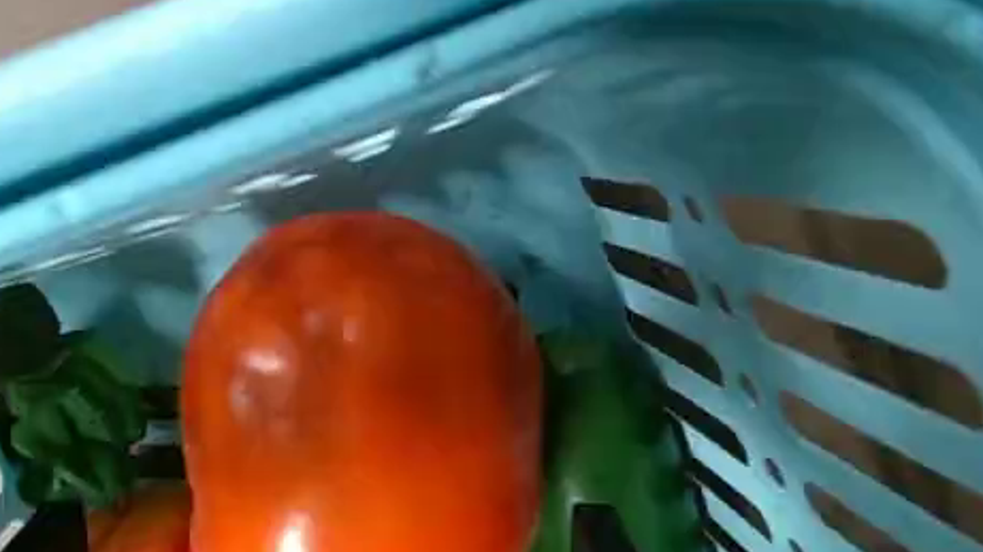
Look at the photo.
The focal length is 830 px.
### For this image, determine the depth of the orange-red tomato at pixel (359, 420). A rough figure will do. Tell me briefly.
Roughly 0.14 m from the viewpoint.

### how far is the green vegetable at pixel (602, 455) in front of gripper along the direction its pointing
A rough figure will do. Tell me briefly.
Around 0.03 m to go.

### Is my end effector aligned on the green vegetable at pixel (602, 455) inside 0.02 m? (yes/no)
No.

